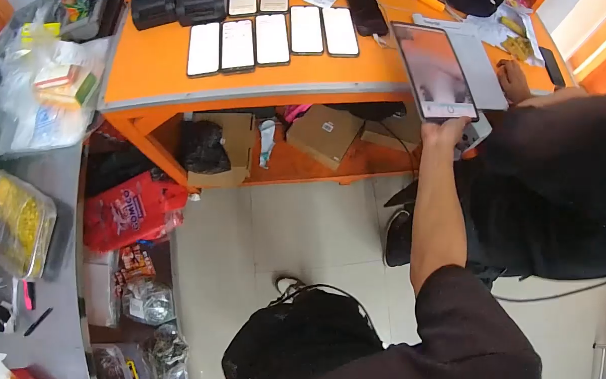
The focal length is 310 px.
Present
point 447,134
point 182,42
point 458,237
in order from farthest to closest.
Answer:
1. point 182,42
2. point 447,134
3. point 458,237

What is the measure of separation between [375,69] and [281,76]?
0.729ft

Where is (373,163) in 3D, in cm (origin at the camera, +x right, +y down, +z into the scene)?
(33.4, -12.2, 143.2)

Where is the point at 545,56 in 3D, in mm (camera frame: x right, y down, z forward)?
(808, -417, 715)

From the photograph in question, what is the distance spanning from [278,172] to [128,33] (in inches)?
33.32

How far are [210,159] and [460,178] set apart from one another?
3.090 ft

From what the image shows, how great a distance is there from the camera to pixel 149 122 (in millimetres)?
717

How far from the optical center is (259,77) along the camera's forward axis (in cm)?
65.2

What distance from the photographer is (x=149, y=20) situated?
0.637 m

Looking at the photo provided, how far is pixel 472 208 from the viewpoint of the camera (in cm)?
49.3

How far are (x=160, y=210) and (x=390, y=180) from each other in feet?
3.641

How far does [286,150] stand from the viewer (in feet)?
4.326

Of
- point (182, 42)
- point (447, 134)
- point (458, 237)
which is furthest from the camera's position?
point (182, 42)

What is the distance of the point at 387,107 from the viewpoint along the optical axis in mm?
1243

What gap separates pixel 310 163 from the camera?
133.6 cm

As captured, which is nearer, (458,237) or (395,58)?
(458,237)

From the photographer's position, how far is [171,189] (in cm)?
119.1

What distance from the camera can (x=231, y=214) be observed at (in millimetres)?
1364

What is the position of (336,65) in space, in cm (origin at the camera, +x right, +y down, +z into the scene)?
(7.9, -28.5, 67.3)

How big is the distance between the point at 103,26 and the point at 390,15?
83.2cm

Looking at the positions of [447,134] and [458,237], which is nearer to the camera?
[458,237]

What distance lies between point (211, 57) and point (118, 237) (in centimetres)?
89.7
